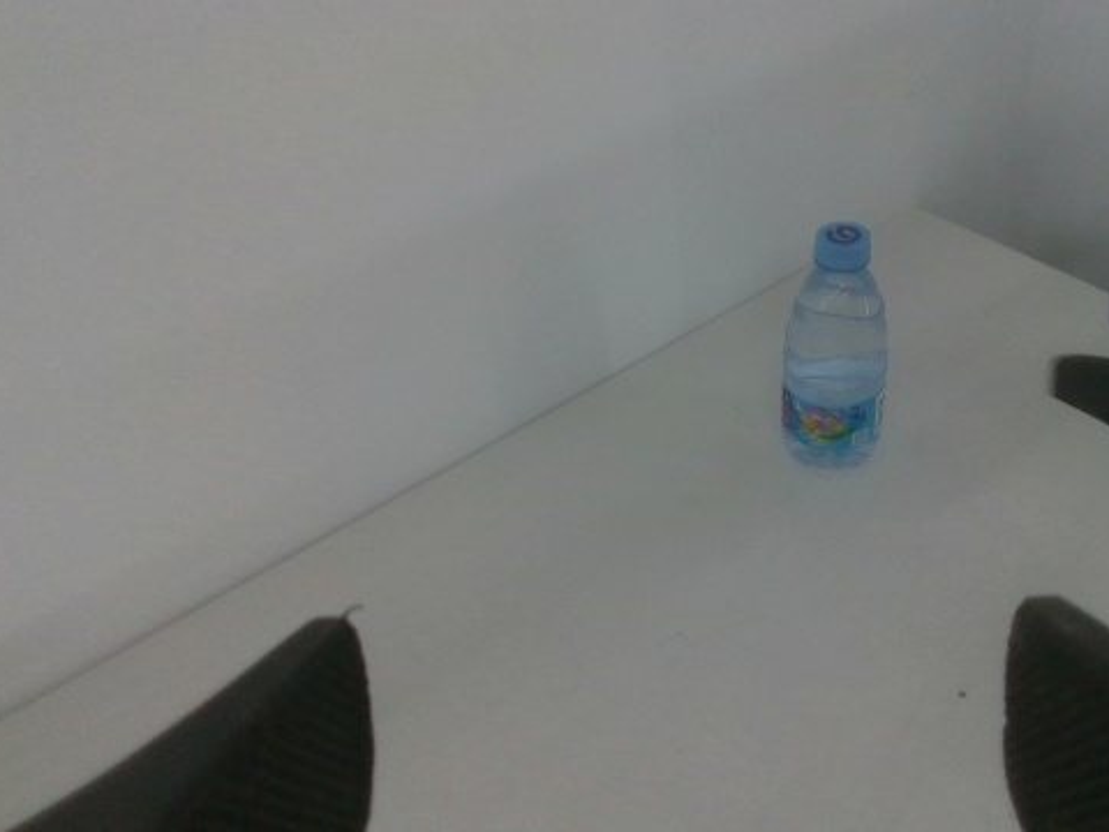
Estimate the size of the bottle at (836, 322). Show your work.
True span ~ 16.0 cm
Opposite edges: (831, 466), (840, 223)
Apparent span = sqrt((840 - 831)**2 + (466 - 223)**2) = 243 px
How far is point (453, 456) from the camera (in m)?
0.734
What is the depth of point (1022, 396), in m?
0.738
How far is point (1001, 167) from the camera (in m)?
1.001
